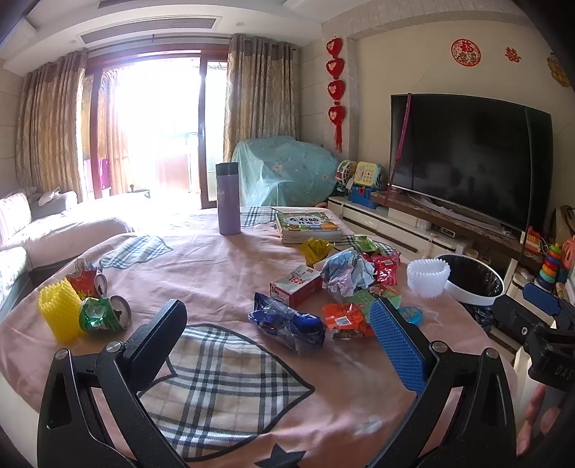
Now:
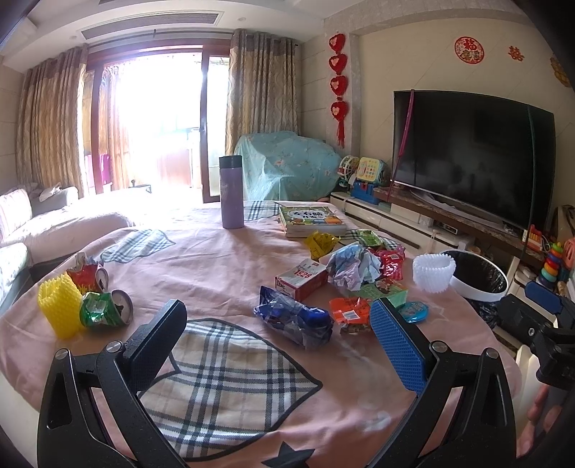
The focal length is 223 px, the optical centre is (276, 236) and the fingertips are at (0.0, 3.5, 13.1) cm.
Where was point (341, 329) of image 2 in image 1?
[333, 334]
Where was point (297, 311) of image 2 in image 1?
[290, 317]
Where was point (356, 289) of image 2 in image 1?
[349, 295]
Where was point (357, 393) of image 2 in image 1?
[350, 397]
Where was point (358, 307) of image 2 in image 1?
[351, 313]
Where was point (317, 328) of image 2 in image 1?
[309, 333]
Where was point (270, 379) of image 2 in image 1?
[263, 383]
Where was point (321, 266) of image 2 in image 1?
[315, 273]
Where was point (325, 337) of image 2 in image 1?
[317, 343]
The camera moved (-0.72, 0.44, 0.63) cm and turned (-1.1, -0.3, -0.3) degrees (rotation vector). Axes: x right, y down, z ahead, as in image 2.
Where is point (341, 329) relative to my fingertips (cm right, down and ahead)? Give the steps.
In image 1: (333, 334)
Lens distortion: small
Corrected for the turn = (333, 334) rotated by (1.1, 0.3, 0.3) degrees = (333, 329)
Disparity in x = 333 - 341 = -8 px, too small to triangulate
Depth: about 25.7 cm
Right of the camera: about 8.2 cm
Down from the camera: about 11.8 cm
From the fingertips = (right, down, depth) - fingertips = (8.2, 11.8, 25.7) - (0.0, 3.5, 13.1) = (8.2, 8.3, 12.6) cm
Would closing now pinch that exact spot? no
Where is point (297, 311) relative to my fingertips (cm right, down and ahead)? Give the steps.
In image 1: (290, 317)
Lens distortion: small
Corrected for the turn = (290, 317) rotated by (1.1, 0.3, 0.3) degrees = (291, 312)
Disparity in x = 291 - 297 = -6 px, too small to triangulate
Depth: about 24.3 cm
Right of the camera: about 2.4 cm
Down from the camera: about 8.5 cm
From the fingertips = (right, down, depth) - fingertips = (2.4, 8.5, 24.3) - (0.0, 3.5, 13.1) = (2.4, 5.0, 11.2) cm
Would closing now pinch that exact spot? no
